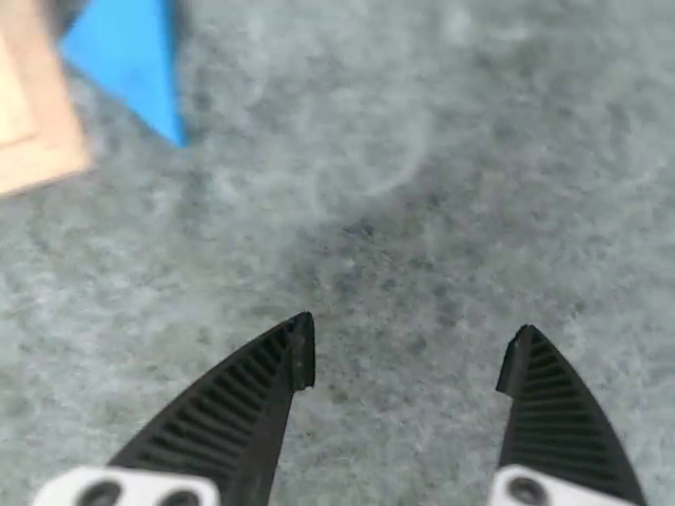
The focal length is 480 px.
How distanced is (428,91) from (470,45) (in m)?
0.015

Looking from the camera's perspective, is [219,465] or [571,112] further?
[571,112]

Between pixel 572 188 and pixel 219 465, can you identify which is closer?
pixel 219 465

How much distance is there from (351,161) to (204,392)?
0.216 feet

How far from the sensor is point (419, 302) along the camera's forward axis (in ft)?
0.432

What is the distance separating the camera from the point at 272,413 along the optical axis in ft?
0.319

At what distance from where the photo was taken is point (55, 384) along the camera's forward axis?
0.129 meters

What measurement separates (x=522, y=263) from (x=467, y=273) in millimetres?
15

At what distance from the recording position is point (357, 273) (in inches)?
5.09

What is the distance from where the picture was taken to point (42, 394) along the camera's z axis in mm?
129

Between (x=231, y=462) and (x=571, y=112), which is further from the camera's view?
(x=571, y=112)

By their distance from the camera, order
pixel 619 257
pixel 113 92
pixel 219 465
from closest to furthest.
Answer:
pixel 219 465 < pixel 113 92 < pixel 619 257

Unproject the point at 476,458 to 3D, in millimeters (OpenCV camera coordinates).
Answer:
(42, 61, 141)

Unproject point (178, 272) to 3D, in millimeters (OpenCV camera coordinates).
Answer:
(-40, 6, 126)

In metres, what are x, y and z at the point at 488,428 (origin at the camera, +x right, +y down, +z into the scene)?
(0.045, 0.052, 0.139)

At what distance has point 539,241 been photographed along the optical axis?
0.131 m

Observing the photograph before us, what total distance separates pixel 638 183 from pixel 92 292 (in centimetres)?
14.8

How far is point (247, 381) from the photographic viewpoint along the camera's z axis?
99 mm

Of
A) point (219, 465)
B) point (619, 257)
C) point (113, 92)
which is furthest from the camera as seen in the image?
point (619, 257)

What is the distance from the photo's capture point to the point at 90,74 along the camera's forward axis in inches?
4.36

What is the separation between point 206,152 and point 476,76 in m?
0.071

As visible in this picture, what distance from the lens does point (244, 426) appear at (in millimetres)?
89

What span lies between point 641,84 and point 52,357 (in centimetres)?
17.1
